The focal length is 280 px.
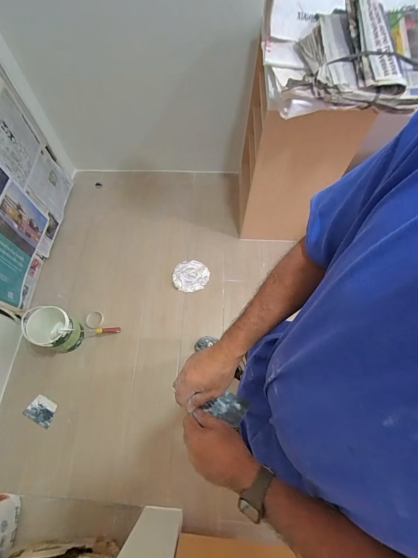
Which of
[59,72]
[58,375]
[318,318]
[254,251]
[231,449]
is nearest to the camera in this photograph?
[318,318]

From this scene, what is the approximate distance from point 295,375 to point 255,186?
3.287ft

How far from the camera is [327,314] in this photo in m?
0.270

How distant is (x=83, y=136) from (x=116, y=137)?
17.5 centimetres

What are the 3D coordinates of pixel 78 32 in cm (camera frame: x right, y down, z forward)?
(-39.3, -73.2, 79.7)

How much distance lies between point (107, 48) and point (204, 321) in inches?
45.01

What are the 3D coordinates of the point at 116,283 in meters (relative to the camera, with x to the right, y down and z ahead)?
(-0.504, 0.025, 1.462)

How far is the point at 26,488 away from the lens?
1.108 meters

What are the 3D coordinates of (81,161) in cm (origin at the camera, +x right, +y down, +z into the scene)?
(-78.6, -72.0, 164.9)

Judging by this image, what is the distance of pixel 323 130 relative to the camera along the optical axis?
100.6 centimetres

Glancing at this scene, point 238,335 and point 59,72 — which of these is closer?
point 238,335

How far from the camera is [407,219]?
0.212 meters

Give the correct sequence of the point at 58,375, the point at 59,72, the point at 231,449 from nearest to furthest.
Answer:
1. the point at 231,449
2. the point at 59,72
3. the point at 58,375

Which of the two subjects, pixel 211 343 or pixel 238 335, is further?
pixel 211 343

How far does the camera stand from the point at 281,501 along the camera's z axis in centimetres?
33.1

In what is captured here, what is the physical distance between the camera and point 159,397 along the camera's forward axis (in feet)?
3.994

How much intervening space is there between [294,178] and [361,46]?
1.424ft

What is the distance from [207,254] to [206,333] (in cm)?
47.3

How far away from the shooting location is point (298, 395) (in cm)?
31.6

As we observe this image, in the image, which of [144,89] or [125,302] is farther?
[125,302]

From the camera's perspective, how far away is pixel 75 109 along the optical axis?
1217 mm

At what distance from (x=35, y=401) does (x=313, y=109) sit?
5.174 feet

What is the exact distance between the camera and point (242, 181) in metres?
1.705
